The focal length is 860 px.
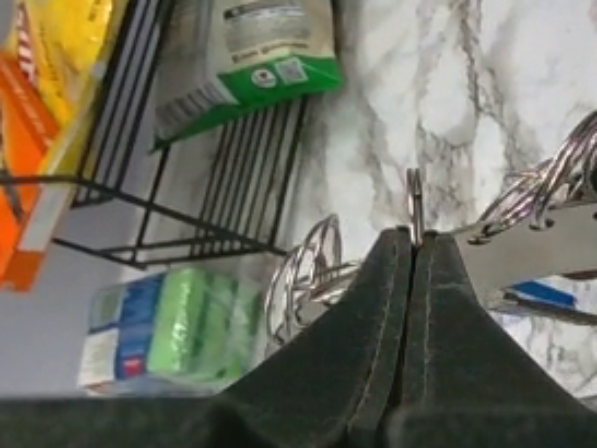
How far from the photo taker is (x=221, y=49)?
0.637 meters

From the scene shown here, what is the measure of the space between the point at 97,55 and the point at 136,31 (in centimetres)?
6.8

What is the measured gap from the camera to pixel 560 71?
0.499 m

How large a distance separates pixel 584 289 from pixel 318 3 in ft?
1.029

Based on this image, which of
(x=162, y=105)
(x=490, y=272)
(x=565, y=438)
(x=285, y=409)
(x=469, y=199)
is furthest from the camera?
(x=162, y=105)

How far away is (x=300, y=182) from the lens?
662 millimetres

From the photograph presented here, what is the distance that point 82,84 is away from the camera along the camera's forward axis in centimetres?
56.5

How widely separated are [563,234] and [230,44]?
51.0 centimetres

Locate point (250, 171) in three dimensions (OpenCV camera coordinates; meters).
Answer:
(-0.037, -0.043, 0.711)

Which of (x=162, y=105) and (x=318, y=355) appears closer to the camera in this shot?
(x=318, y=355)

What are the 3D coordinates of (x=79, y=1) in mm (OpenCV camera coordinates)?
(-139, -145, 575)

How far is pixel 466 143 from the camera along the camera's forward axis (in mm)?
540

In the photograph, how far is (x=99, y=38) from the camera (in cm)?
55.2

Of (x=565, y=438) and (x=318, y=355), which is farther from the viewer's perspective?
(x=318, y=355)

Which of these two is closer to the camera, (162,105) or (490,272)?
(490,272)

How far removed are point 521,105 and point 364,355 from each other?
45.0 centimetres

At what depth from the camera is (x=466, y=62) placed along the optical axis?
1.847 ft

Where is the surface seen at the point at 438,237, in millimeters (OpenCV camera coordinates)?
(23, 2, 141)

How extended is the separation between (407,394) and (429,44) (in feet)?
1.778

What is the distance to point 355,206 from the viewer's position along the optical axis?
60.4 centimetres

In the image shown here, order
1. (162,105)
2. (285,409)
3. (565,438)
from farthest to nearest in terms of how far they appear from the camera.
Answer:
(162,105) → (285,409) → (565,438)

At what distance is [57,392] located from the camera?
0.790 meters

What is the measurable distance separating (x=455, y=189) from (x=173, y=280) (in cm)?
21.2
